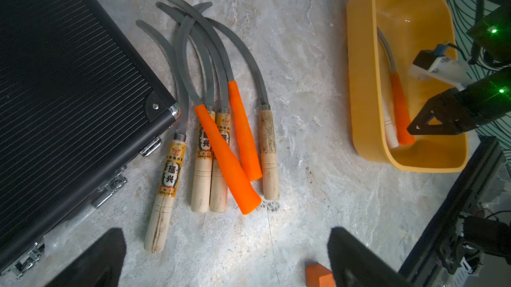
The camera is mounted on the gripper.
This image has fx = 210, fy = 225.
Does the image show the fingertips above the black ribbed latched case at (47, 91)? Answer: No.
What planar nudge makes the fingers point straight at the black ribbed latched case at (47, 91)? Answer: About 16.9 cm left and 2.0 cm up.
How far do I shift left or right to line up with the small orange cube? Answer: 14.2 cm right.
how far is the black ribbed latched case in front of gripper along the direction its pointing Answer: About 12.4 cm.
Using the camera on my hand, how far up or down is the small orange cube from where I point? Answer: That's 25.3 cm down, gripper frame.
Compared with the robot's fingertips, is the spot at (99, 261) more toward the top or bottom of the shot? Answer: The spot at (99, 261) is nearer the bottom of the shot than the robot's fingertips.
